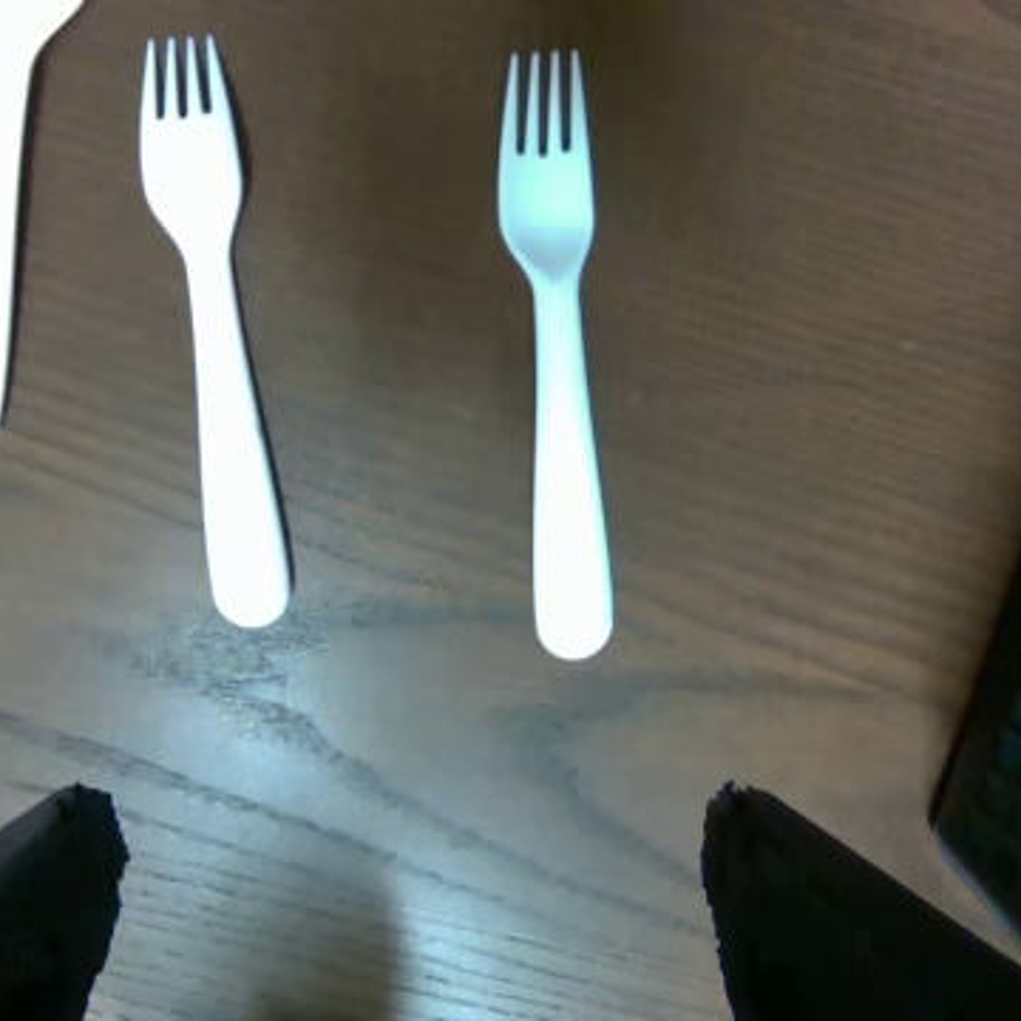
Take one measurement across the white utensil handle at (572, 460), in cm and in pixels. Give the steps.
Actual size ≈ 10.4 cm
Edge pixels: (572, 290), (572, 659)
Size in the image = 659 - 290 = 369 px
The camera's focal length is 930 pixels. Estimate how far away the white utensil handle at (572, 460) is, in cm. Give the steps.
Depth = focal length × actual size / size in the image = 930 × 10.4 / 369 = 26.2 cm
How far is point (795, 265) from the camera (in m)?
0.25
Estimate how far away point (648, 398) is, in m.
0.26
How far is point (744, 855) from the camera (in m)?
0.09
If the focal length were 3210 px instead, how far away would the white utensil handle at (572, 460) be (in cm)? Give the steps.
Depth = focal length × actual size / size in the image = 3210 × 10.4 / 369 = 90.5 cm
